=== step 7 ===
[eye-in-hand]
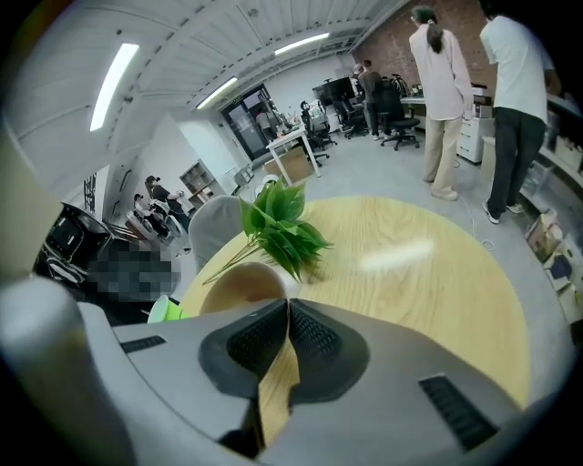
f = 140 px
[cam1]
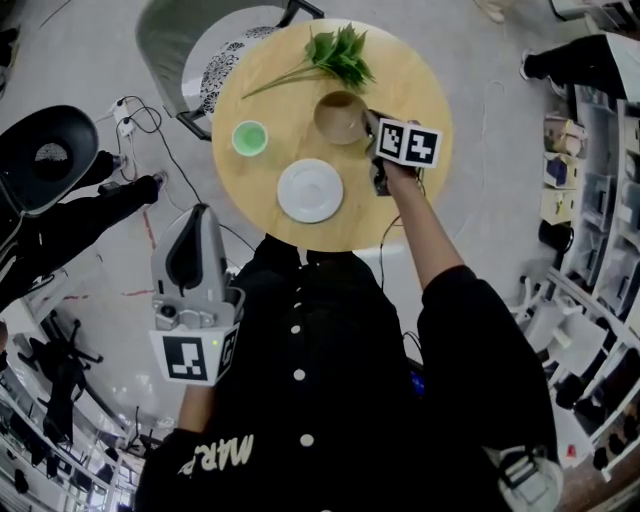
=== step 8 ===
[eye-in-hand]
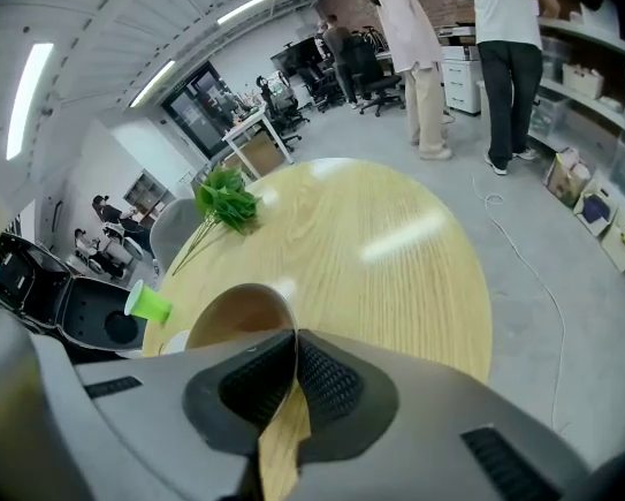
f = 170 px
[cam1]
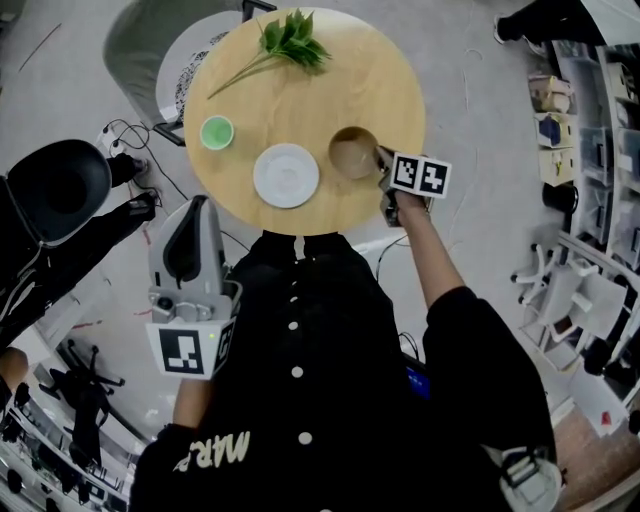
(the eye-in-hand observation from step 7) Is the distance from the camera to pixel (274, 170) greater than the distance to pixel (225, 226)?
Yes.
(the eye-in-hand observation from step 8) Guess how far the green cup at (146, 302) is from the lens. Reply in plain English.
The green cup at (146, 302) is at a depth of 0.23 m.
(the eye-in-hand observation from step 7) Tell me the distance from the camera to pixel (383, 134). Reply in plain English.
Pixel (383, 134) sits 2.22 m from the camera.
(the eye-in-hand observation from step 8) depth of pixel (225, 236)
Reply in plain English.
In camera coordinates, pixel (225, 236) has a depth of 0.33 m.
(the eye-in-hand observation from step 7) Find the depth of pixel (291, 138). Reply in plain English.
The camera's distance to pixel (291, 138) comes out to 1.70 m.
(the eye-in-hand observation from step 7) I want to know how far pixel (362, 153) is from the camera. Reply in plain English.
Measured from the camera, pixel (362, 153) is 2.16 m away.
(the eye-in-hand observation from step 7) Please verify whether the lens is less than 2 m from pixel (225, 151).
No.
